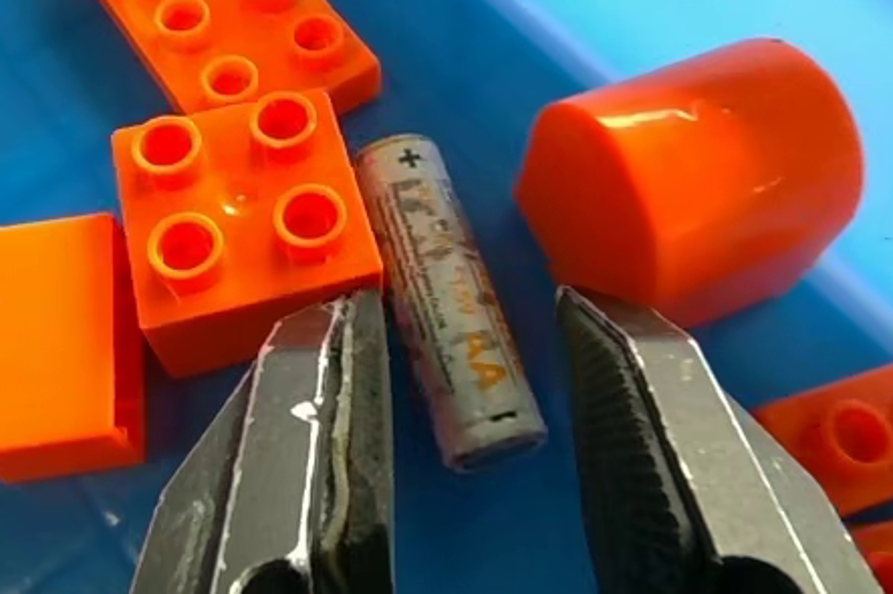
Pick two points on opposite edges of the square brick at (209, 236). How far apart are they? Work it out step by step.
Physical span ≈ 3.0 cm
Opposite edges: (129, 260), (359, 194)
Span in the image = √((359 − 129)² + (260 − 194)²) = 239 px
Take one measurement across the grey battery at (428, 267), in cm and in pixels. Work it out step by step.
Physical span ≈ 4.6 cm
Opposite edges: (381, 139), (498, 454)
Span in the image = √((498 − 381)² + (454 − 139)²) = 336 px
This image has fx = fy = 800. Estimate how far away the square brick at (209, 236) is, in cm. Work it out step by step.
Depth = focal length × physical span / span in the image = 800 × 3.0 / 239 = 10.0 cm
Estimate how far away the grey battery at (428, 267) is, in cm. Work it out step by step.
Depth = focal length × physical span / span in the image = 800 × 4.6 / 336 = 11.0 cm
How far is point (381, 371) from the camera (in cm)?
9.3
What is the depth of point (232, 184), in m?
0.103
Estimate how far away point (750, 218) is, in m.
0.091
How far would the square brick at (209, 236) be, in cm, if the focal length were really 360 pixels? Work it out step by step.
Depth = focal length × physical span / span in the image = 360 × 3.0 / 239 = 4.5 cm
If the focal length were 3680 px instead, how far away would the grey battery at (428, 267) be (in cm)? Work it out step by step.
Depth = focal length × physical span / span in the image = 3680 × 4.6 / 336 = 50.4 cm
